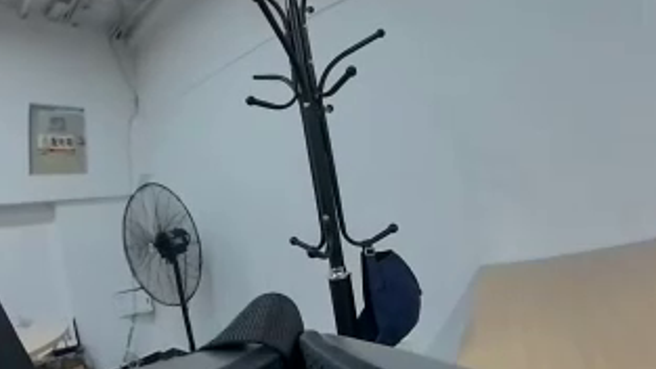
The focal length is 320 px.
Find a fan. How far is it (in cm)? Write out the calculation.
Position in the image: (160, 240)
Opposite edges: (128, 266), (200, 266)
Size in pixels = 200 - 128 = 72 px
Physical size: about 49.9 cm
Depth = focal length * physical size / size in pixels = 320 * 49.9 / 72 = 221.8 cm
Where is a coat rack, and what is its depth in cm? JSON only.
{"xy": [311, 89], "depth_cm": 72.5}
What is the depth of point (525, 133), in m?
1.161
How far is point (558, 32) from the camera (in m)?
1.050
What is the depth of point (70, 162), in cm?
249.9
